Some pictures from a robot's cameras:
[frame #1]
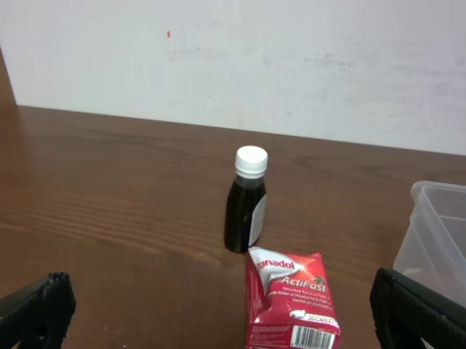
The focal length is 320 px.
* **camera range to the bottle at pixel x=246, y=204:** 31.2 cm
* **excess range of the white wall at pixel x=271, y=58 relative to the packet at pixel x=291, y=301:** 30.6 cm
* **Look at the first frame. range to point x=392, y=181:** 49.6 cm
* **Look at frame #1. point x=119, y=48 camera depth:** 58.1 cm
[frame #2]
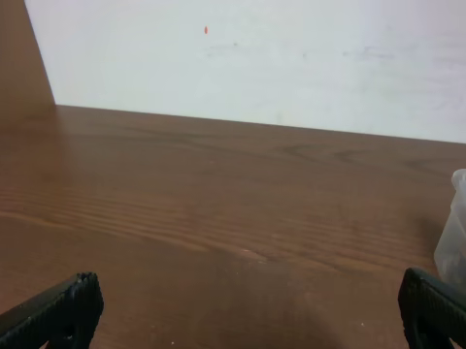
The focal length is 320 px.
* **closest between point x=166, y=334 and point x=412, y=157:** point x=166, y=334
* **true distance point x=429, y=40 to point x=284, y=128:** 27.4 cm
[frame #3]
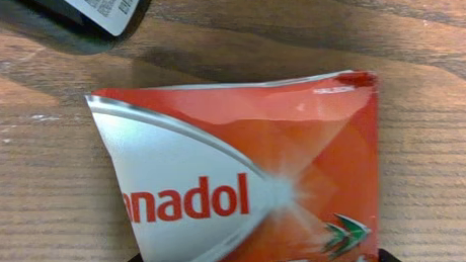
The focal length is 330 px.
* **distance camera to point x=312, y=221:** 7.3 cm
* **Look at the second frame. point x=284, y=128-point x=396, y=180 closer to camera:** point x=396, y=180
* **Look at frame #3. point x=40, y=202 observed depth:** 11.3 cm
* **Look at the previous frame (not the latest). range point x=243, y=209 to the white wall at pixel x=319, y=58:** 31.3 cm
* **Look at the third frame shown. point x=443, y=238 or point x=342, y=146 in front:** point x=342, y=146
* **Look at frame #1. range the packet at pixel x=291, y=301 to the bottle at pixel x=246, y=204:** 10.1 cm
